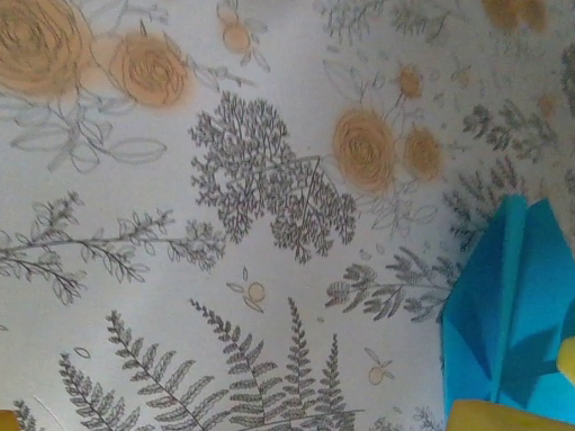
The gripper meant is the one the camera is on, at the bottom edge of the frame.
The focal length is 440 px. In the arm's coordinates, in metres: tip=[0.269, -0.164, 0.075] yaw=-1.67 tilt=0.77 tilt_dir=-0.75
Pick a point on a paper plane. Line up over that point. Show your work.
Paper plane: at (519, 298)
Where the gripper would land: (141, 392)
Gap right in the picture ≈ 0.192 m
Gap up in the picture ≈ 0.032 m
Picture right, in the arm's axes = (cos(yaw), sin(yaw)) = (cos(-1.67), sin(-1.67)) = (-0.099, -0.995)
Picture up, in the arm's axes = (-sin(yaw), cos(yaw)) = (0.995, -0.099)
Move = gap right * picture right + gap up * picture up = 0.192 * (-0.099, -0.995) + 0.032 * (0.995, -0.099) = (0.013, -0.194) m
Goal = tip + move = (0.269, -0.164) + (0.013, -0.194) = (0.282, -0.358) m
Length of the move = sqrt(0.013^2 + (-0.194)^2) = 0.194 m
Lined up to begin with (within 0.02 m)? 0.194 >= 0.02, so no
